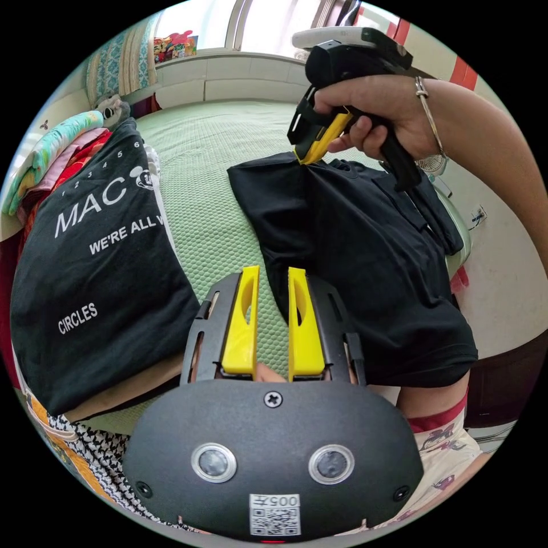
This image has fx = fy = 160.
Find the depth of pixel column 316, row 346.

around 72 mm

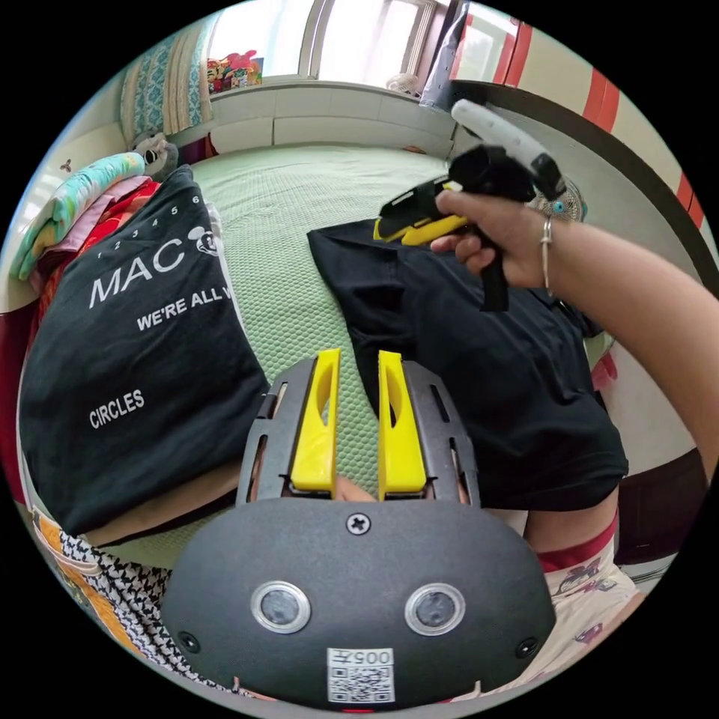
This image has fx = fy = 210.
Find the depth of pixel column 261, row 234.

around 326 mm

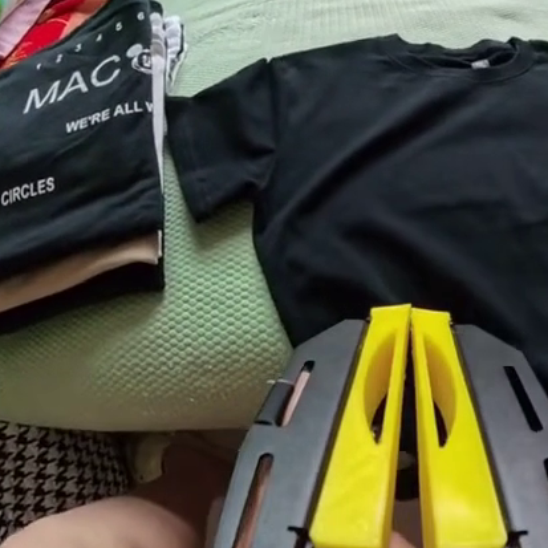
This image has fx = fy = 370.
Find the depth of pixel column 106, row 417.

around 389 mm

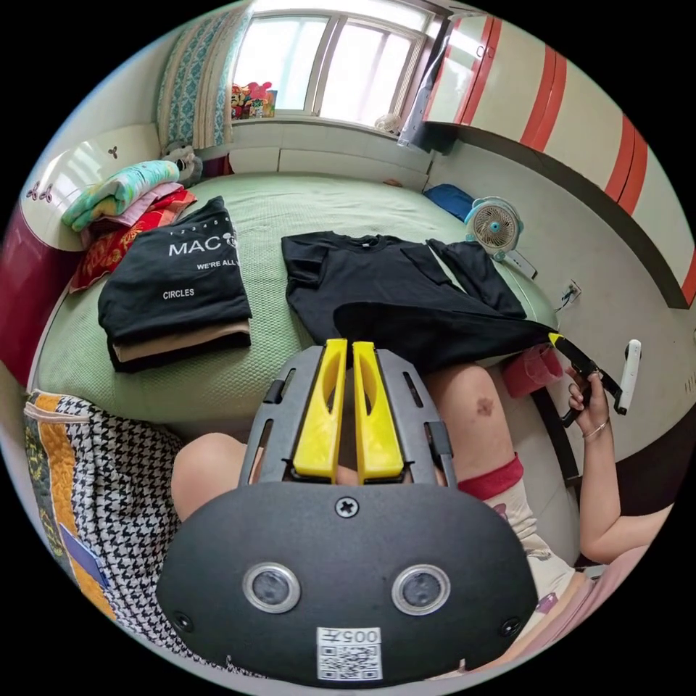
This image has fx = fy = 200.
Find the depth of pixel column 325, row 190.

around 1075 mm

